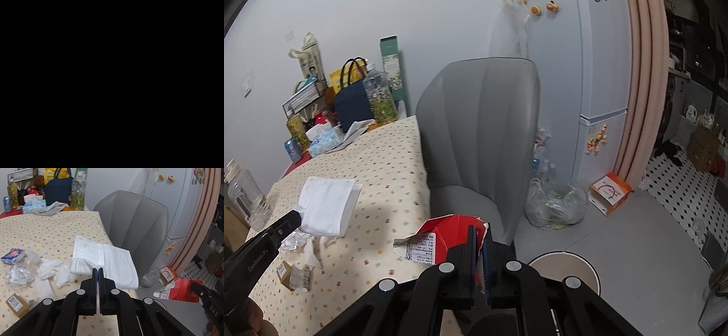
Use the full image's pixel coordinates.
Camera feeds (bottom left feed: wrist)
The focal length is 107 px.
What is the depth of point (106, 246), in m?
0.171
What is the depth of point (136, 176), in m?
0.959
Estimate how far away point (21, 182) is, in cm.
60.8
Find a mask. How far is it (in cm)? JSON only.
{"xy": [105, 261], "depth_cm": 15.0}
